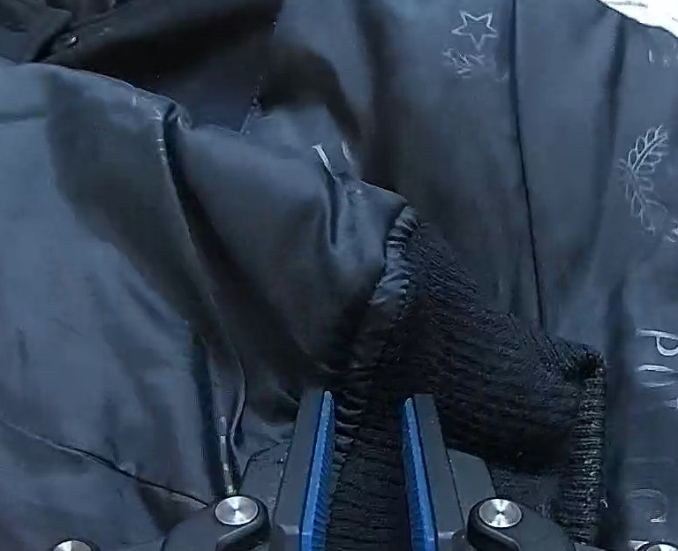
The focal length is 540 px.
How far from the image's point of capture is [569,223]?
0.120 meters

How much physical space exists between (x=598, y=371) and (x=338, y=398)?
0.172 feet

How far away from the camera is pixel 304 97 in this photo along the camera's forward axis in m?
0.159

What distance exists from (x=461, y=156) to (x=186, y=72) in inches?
4.00

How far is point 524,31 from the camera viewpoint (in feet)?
0.468

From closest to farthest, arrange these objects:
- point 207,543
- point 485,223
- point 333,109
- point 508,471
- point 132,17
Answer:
point 207,543 → point 508,471 → point 485,223 → point 333,109 → point 132,17

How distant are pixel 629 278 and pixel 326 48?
0.111 meters

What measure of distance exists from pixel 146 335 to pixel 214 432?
26 mm

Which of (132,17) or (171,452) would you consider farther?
(132,17)

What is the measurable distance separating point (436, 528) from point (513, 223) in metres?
0.077

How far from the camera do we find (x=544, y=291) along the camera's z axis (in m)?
0.117

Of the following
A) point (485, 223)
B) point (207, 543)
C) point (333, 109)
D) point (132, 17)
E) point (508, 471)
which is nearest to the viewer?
point (207, 543)

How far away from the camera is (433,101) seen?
139 mm

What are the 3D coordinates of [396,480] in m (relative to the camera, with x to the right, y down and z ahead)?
(0.011, 0.039, 0.098)

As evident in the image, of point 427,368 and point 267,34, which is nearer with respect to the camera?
point 427,368

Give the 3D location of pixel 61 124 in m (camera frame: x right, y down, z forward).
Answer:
(-0.078, -0.042, 0.133)

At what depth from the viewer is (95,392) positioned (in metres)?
0.104

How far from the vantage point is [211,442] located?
0.333 ft

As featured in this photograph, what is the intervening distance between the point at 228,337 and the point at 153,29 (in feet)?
0.419

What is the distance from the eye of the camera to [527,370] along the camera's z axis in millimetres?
100

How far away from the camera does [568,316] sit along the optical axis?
114 mm

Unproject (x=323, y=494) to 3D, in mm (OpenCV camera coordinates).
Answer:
(-3, 36, 84)

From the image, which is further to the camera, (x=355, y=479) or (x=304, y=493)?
(x=355, y=479)
